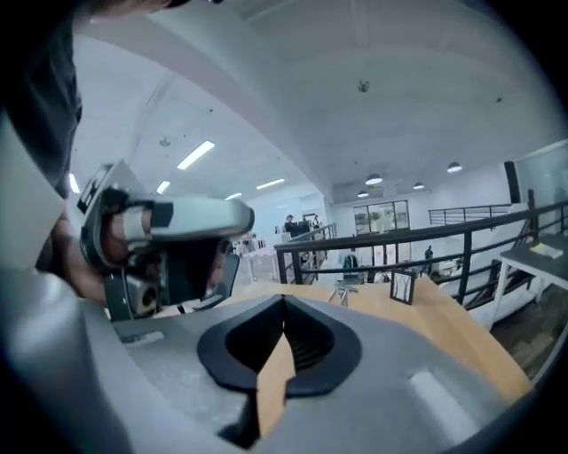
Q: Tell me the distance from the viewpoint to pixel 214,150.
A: About 328.0 centimetres.
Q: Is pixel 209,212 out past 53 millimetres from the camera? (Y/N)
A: Y
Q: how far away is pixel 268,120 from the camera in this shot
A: Roughly 104.7 centimetres from the viewpoint.
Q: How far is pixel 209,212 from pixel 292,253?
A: I'd say 100.5 centimetres.
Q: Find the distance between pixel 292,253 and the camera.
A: Around 107.1 centimetres.
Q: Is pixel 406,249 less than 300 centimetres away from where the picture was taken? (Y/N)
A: N
